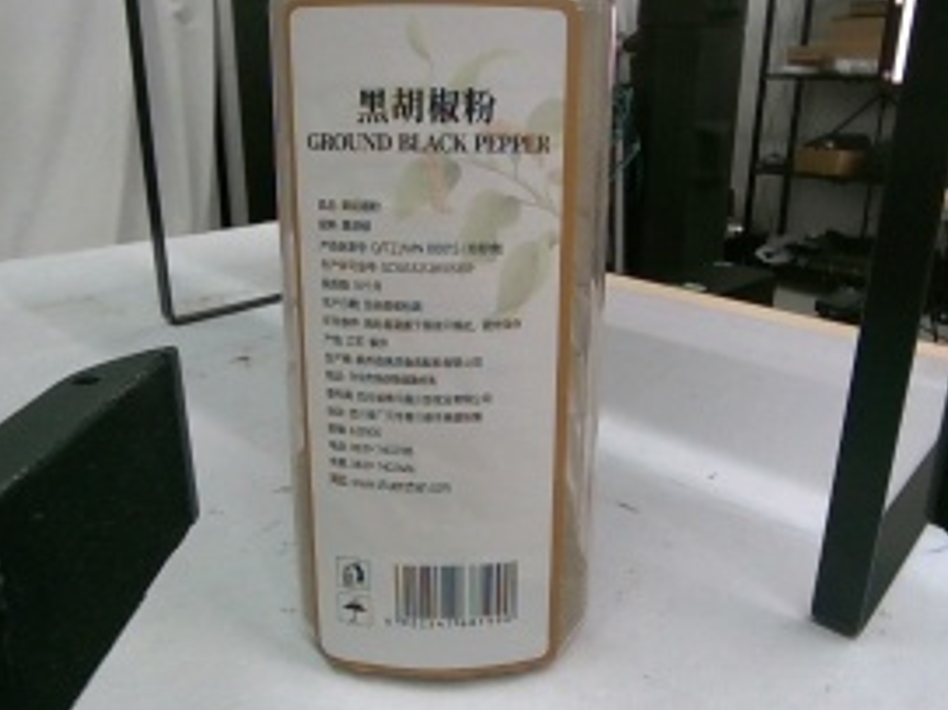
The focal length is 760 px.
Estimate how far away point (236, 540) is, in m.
0.230
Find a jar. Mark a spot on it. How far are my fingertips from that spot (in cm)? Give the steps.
Where the fingertips would meet: at (548, 371), depth ~ 11.2 cm
Jar: at (442, 15), depth ~ 14.0 cm
Ahead = object depth - fingertip depth = 14.0 - 11.2 = 2.8 cm
Right of the fingertips ~ -1.7 cm
Down from the fingertips ~ -6.4 cm
Straight-line distance = sqrt(ahead**2 + right**2 + down**2) = sqrt(2.8**2 + (-1.7)**2 + (-6.4)**2) = 7.2 cm
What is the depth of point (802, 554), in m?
0.226
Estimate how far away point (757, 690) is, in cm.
17.5
